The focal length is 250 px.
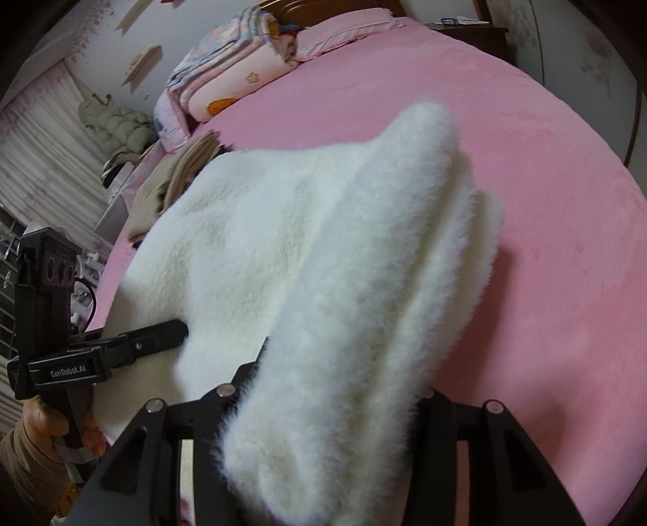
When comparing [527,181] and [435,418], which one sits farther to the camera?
[527,181]

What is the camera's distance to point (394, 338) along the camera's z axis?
0.078 metres

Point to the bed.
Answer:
(545, 202)

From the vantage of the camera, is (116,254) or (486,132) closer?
(486,132)

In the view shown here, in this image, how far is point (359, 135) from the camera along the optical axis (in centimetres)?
33.0

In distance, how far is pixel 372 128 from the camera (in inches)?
13.07

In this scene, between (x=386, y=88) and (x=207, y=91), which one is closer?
(x=386, y=88)

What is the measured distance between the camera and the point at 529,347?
0.123 m

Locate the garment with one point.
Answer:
(282, 242)

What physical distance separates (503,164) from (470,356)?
0.212 metres

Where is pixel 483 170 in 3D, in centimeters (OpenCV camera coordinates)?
(16.8, -11.6, 20.8)

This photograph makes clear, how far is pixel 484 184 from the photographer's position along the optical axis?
200mm

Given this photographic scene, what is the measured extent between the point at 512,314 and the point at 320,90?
69.6 centimetres

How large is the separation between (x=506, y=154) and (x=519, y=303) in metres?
0.187

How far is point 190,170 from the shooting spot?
1.543ft

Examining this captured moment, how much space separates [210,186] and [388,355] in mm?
215

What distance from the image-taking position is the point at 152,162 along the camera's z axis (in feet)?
3.949

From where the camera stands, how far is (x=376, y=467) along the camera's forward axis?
0.207 ft

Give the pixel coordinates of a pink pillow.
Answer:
[344,28]

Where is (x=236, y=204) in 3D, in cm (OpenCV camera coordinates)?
(-7.3, -6.1, 18.9)
